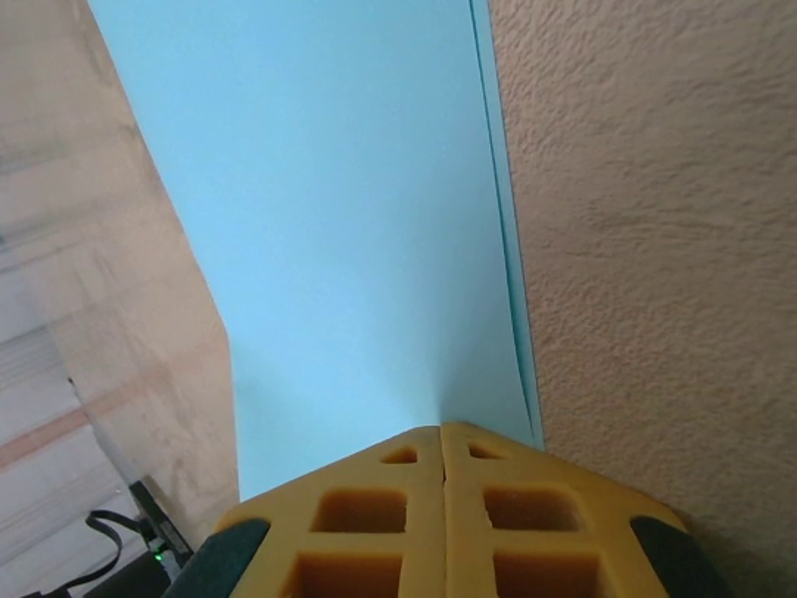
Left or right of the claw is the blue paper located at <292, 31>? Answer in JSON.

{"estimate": "left"}

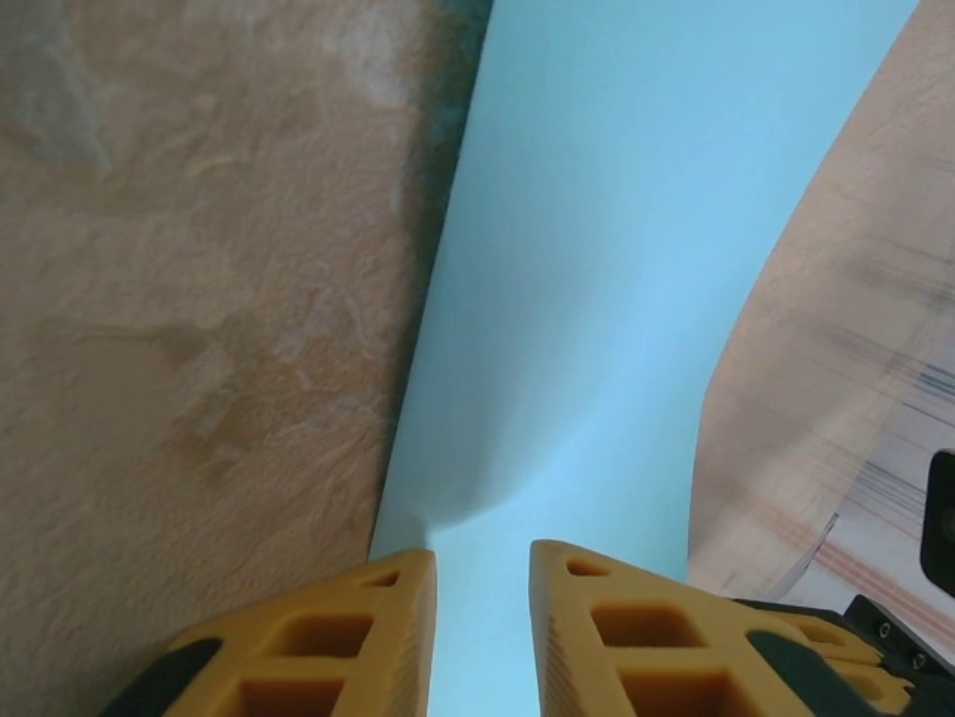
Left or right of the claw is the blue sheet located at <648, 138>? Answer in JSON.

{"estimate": "right"}

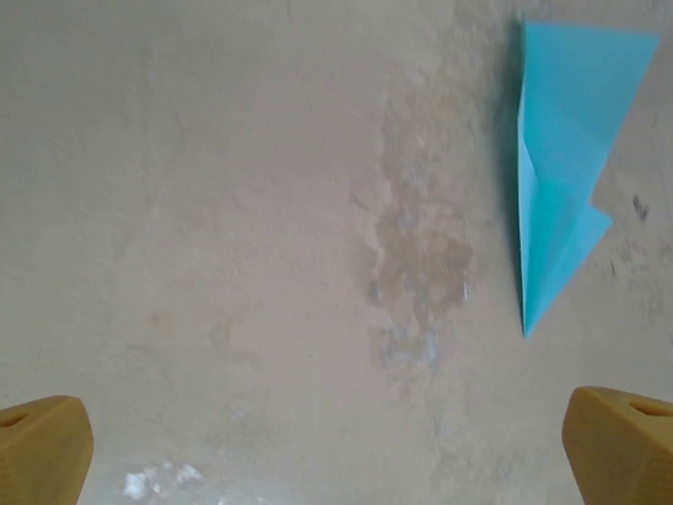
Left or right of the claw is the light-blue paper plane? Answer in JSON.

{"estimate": "right"}

